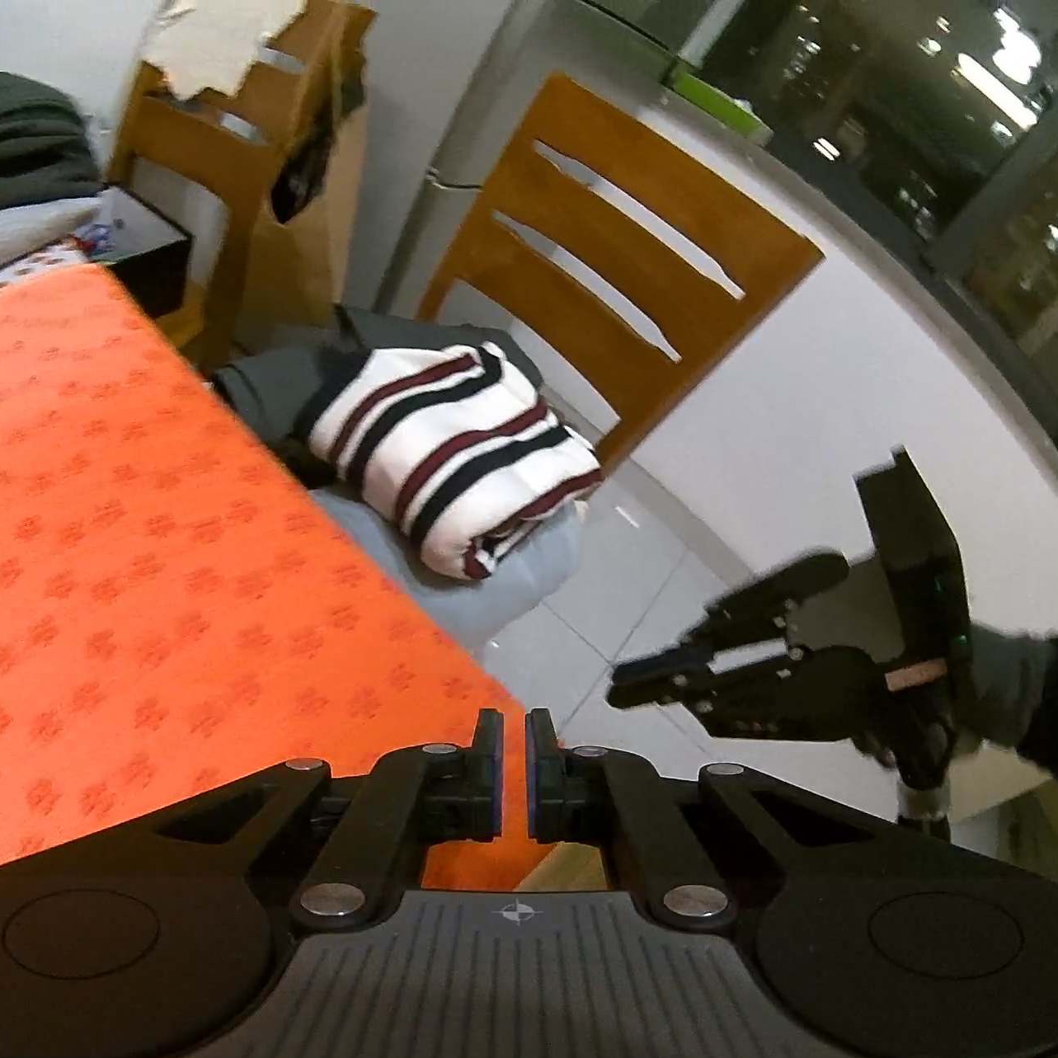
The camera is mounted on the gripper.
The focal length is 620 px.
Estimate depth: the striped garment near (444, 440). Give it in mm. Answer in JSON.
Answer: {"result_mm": 493}
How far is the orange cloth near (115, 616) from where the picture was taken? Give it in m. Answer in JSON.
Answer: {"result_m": 0.177}
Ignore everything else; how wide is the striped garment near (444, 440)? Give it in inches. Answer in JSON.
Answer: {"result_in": 8.6}
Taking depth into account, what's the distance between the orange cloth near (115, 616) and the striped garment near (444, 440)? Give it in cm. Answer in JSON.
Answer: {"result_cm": 34.8}
